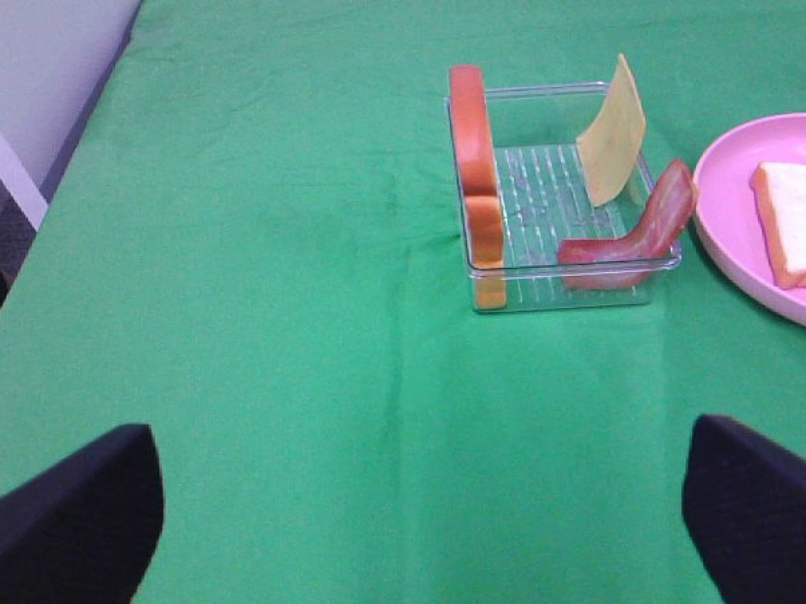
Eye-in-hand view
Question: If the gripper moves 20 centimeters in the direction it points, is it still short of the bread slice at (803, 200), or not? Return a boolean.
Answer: true

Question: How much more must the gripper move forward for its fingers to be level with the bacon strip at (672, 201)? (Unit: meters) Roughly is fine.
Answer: 0.30 meters

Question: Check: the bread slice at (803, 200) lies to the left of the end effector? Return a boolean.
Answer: false

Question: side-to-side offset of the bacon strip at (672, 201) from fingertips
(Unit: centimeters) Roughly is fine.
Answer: right 16 centimeters

